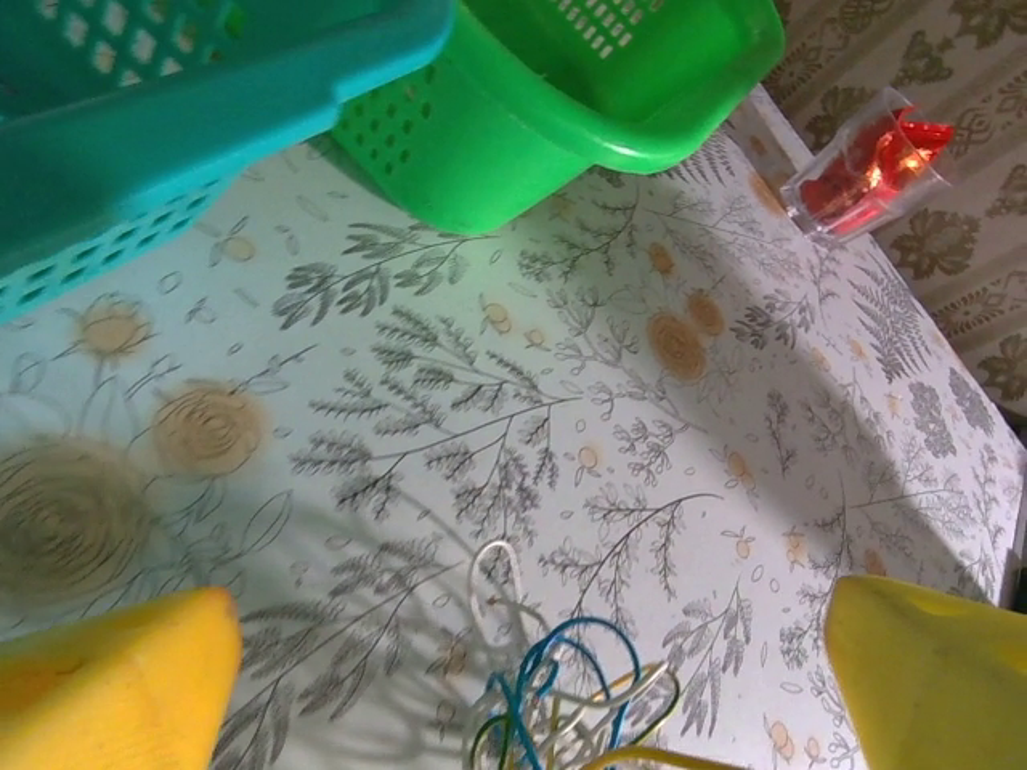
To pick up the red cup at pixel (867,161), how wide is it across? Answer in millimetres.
About 72 millimetres.
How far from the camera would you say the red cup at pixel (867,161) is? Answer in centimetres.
Roughly 41.8 centimetres.
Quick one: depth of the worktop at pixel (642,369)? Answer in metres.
Estimated at 0.294 metres.
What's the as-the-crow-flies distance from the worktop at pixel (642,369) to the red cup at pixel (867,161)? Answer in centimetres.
Best guess: 26.0 centimetres.
